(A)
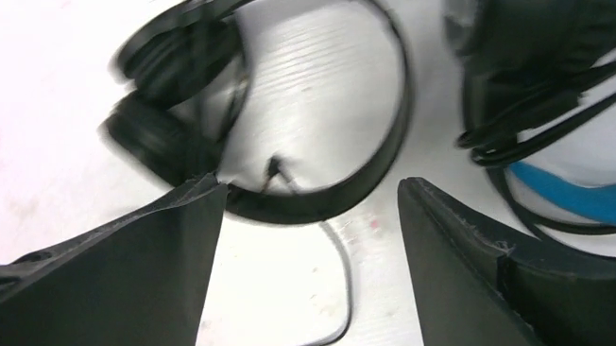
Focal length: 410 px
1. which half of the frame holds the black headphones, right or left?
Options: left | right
left
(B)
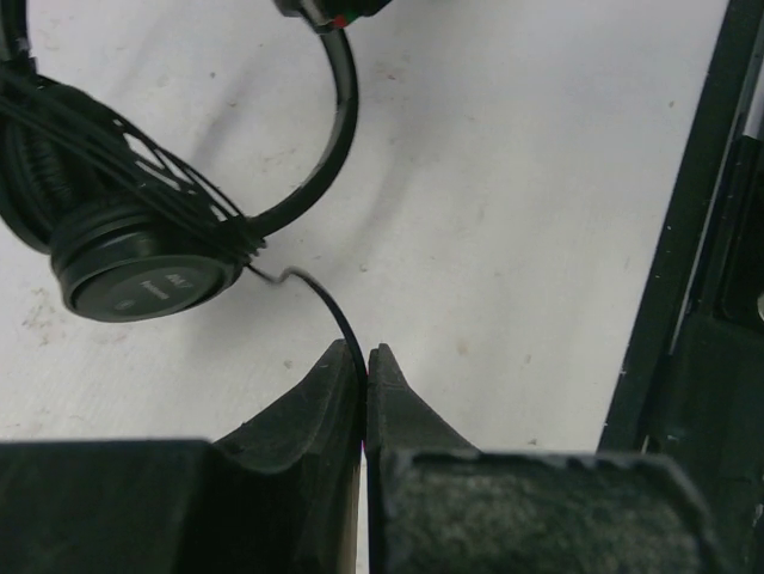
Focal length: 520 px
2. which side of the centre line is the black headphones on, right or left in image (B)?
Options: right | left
left
